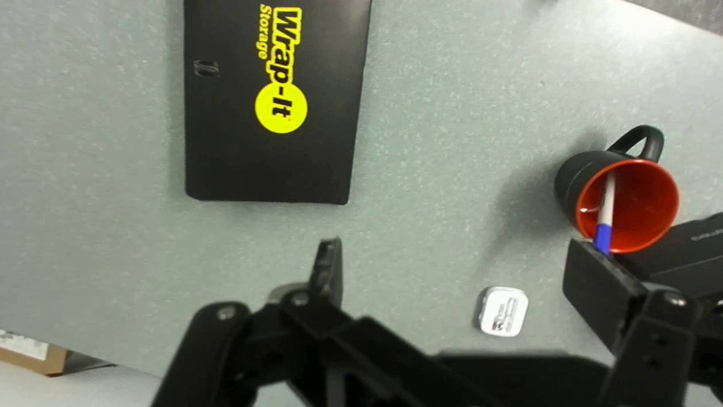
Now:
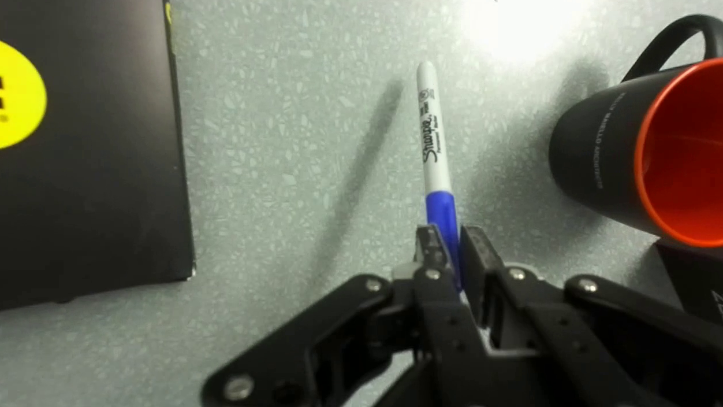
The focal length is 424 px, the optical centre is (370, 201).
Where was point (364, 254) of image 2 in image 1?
[433, 211]
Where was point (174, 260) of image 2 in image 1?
[341, 193]
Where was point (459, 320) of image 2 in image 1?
on the gripper
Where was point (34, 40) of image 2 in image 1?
[306, 85]
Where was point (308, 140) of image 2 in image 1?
[418, 145]
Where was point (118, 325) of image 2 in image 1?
[305, 217]
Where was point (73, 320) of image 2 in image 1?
[285, 210]
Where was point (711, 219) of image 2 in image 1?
[623, 238]
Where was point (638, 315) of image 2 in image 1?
on the gripper
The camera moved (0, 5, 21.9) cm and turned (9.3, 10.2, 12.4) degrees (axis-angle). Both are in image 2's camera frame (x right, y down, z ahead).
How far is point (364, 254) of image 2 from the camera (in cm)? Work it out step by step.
Same point in image 1: (433, 211)
Lens distortion: small
Without the rotation = (433, 211) rotated by (-9.3, -10.2, -12.4) degrees = (366, 274)
Disparity in y = 274 - 254 = 20 px
Pixels from centre = 274 - 201 = 73 px
Depth = (focal length * move down - pixels from centre * move ahead) / disparity = (424 * 5 - 73 * 21.9) / 20 = (2120 - 1598.7) / 20 = 521.3 / 20 = 26.1 cm
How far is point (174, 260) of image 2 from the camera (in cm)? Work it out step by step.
Same point in image 1: (341, 193)
Lens distortion: small
Without the rotation = (341, 193) rotated by (-9.3, -10.2, -12.4) degrees = (270, 278)
Disparity in x = 270 - 174 = 96 px
Pixels from centre = 270 - 370 = -100 px
Depth = (focal length * move right - pixels from centre * move ahead) / disparity = (424 * 0 - (-100) * 21.9) / 96 = (0 - (-2190)) / 96 = 2190 / 96 = 22.8 cm
